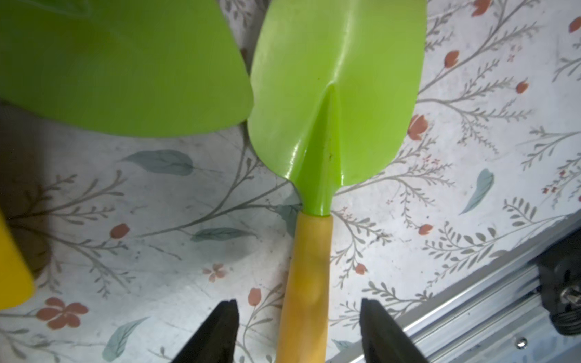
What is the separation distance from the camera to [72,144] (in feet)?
0.285

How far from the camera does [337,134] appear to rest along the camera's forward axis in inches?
3.86

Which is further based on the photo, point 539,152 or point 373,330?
point 539,152

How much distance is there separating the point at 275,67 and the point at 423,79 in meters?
0.069

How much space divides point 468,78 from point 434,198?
58 mm

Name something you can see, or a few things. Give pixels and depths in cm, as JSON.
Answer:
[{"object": "shovel", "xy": [326, 126], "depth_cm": 9.5}]

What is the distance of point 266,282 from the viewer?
0.390 feet

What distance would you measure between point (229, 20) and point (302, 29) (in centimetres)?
2.7

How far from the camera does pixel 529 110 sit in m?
0.120

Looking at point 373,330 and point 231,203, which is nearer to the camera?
point 373,330

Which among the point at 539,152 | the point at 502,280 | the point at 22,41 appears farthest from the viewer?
the point at 502,280

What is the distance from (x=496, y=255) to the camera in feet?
0.491

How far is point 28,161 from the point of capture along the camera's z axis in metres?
0.085

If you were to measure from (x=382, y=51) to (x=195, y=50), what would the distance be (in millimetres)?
71

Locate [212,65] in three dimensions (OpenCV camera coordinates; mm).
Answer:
(-27, -38, 81)

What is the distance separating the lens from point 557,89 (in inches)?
4.70

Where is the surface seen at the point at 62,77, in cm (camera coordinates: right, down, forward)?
(-7.2, -3.1, 7.3)

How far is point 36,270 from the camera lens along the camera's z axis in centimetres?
9.8
